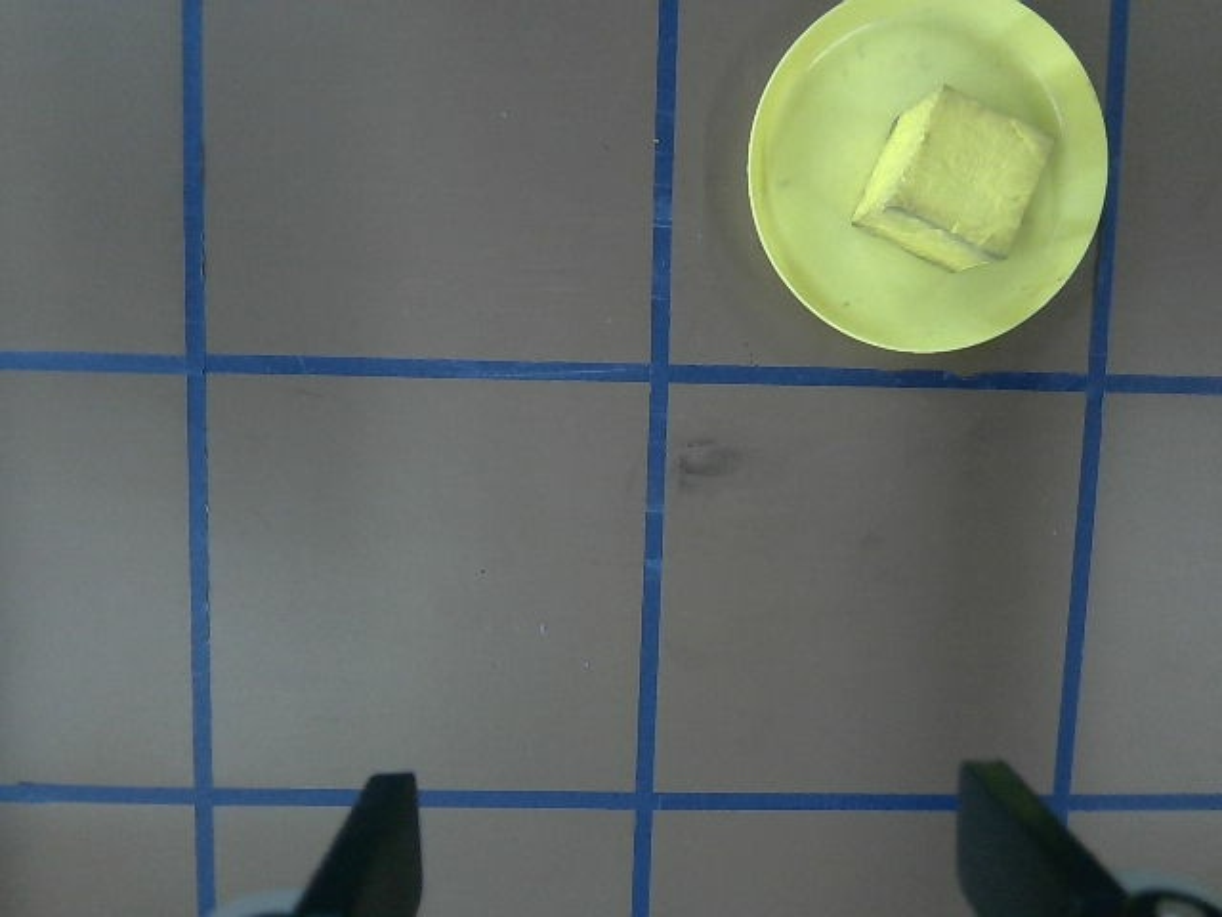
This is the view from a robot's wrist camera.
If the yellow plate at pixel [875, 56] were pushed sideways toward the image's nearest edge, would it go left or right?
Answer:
right
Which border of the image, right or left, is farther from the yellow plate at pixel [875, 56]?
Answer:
left
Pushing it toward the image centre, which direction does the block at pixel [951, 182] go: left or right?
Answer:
left
